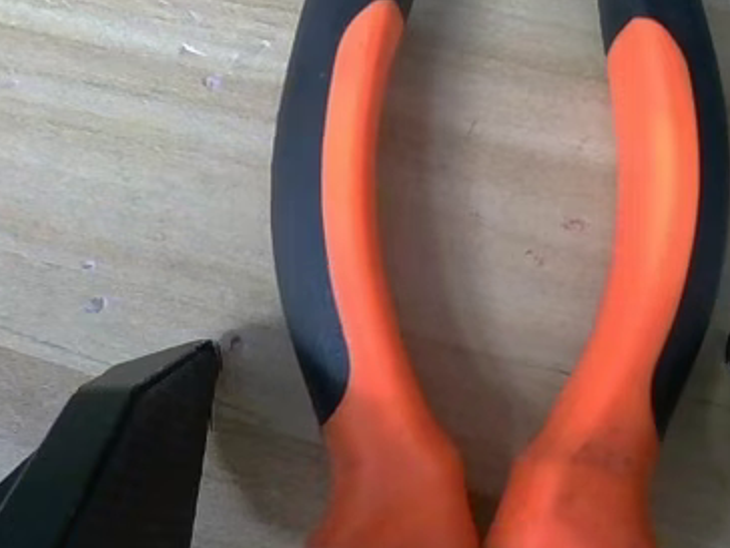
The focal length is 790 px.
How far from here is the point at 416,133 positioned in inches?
4.51

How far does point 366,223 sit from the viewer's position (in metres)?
0.095

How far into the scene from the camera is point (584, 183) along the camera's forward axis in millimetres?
111

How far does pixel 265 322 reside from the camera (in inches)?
4.31

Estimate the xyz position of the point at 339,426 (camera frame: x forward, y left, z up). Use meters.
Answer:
(0.091, 0.003, -0.018)

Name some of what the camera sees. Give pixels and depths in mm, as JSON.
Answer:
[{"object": "orange-and-black pliers", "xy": [604, 384], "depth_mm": 91}]

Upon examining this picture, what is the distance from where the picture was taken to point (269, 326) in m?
0.109

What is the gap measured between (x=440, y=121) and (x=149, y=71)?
4.4cm

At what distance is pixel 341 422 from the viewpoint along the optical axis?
0.091 metres

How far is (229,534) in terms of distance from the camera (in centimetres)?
10.2

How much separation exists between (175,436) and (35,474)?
17 millimetres

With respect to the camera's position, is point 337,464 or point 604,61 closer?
point 337,464

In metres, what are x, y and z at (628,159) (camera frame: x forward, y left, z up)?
(0.100, -0.034, 0.015)

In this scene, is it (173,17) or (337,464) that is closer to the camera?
(337,464)

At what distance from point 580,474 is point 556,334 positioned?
2.4 cm

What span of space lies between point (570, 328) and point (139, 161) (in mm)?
66

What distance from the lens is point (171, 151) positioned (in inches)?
4.57
